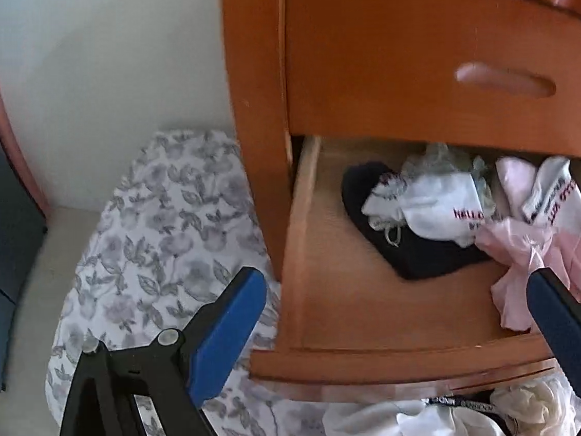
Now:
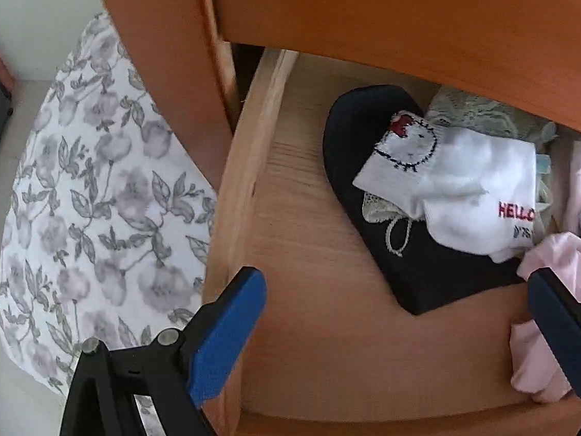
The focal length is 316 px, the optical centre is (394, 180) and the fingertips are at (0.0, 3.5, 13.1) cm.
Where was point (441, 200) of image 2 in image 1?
[412, 207]
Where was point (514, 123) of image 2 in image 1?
[454, 166]
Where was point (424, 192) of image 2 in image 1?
[402, 205]
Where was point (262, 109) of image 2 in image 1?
[308, 175]
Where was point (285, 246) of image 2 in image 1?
[324, 253]
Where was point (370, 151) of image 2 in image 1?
[368, 194]
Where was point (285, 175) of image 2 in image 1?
[320, 217]
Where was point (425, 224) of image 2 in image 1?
[408, 226]
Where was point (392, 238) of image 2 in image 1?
[390, 236]
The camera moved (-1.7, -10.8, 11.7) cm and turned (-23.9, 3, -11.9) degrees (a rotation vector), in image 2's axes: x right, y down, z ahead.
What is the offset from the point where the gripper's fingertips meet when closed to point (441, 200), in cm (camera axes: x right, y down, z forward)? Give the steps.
Match in image 1: (412, 207)
Lens distortion: small
Without the rotation = (412, 207) rotated by (23.9, -3, 11.9) degrees = (404, 74)
Disparity in y = 74 - 200 = -126 px
Pixels from centre = 74 - 180 = -106 px
Depth = (focal length * move down - pixels from centre * move ahead) / disparity = (316 * (-10.8) - (-106) * 11.7) / (-126) = (-3412.8 - (-1240.2)) / (-126) = -2172.6 / (-126) = 17.2 cm
Right of the camera = (x - centre x) * depth / focal length = (441 - 394) * 17.2 / 316 = 2.6 cm
Down from the camera = (y - centre y) * depth / focal length = (200 - 180) * 17.2 / 316 = 1.1 cm
Offset = (right, down, depth) - fingertips = (2.6, 1.1, 17.2) - (0.0, 3.5, 13.1) = (2.6, -2.4, 4.1) cm
Between the fingers? no
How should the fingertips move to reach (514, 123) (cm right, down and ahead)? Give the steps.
Match in image 1: (454, 166)
Lens distortion: small
Without the rotation = (454, 166) rotated by (23.9, -3, 11.9) degrees = (459, 38)
Disparity in y = 38 - 123 = -85 px
Pixels from centre = 38 - 180 = -142 px
Depth = (focal length * move down - pixels from centre * move ahead) / disparity = (316 * (-10.8) - (-142) * 11.7) / (-85) = (-3412.8 - (-1661.4)) / (-85) = -1751.4 / (-85) = 20.6 cm
Right of the camera ≈ 8.3 cm
Down from the camera ≈ -4.0 cm
Offset = (right, down, depth) - fingertips = (8.3, -4.0, 20.6) - (0.0, 3.5, 13.1) = (8.3, -7.5, 7.5) cm
Between the fingers? no
